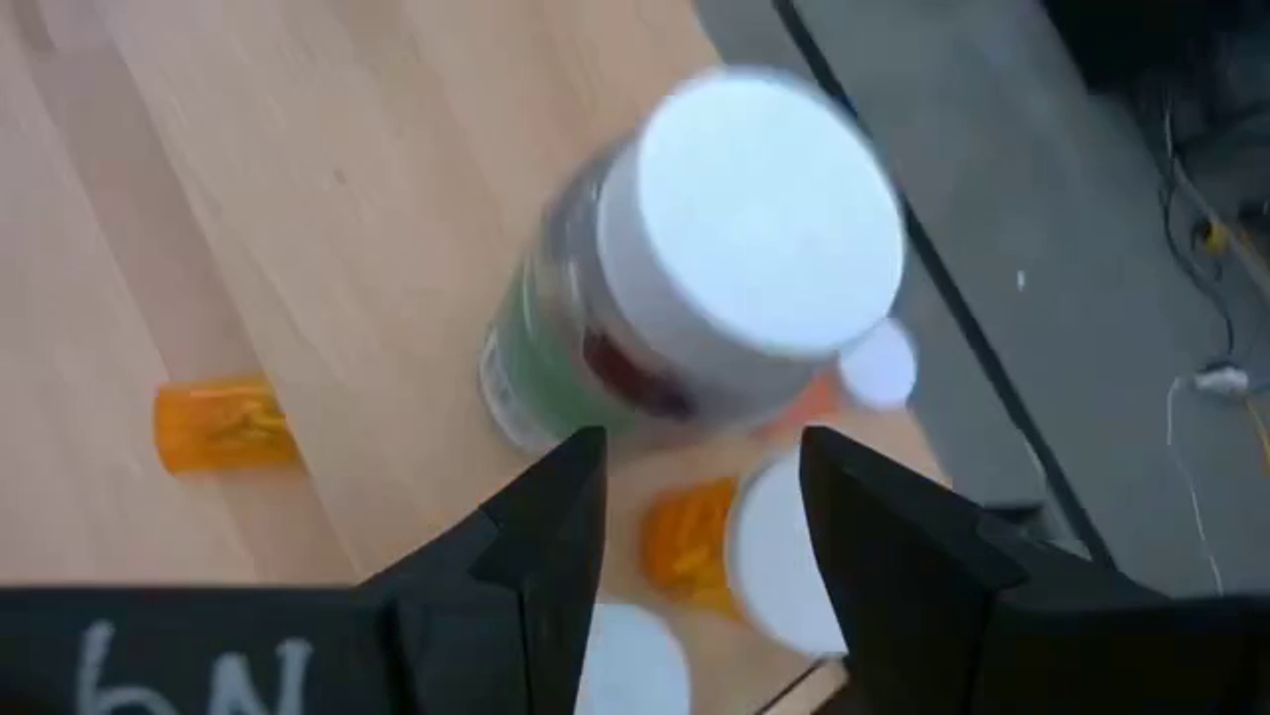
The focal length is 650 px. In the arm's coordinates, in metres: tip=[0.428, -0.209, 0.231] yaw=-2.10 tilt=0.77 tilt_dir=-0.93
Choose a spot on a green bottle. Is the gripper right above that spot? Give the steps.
Green bottle: at (695, 261)
Spot straight below the gripper: (562, 517)
Gap right in the image ≈ -0.012 m (measured parallel to the ground, though from here the point appears right of the landing spot)
Gap up in the image ≈ 0.024 m
Image right, in the arm's axes = (cos(yaw), sin(yaw)) = (cos(-2.10), sin(-2.10)) = (-0.505, -0.863)
Image up, in the arm's axes = (-sin(yaw), cos(yaw)) = (0.863, -0.505)
Move = gap right × image right + gap up × image up = -0.012 × (-0.505, -0.863) + 0.024 × (0.863, -0.505) = (0.027, -0.002) m
New position = tip + move = (0.428, -0.209) + (0.027, -0.002) = (0.455, -0.211) m
Length of the move = √(0.027² + (-0.002)²) = 0.027 m
Lined up (within 0.02 m)? 0.027 ≥ 0.02, so no
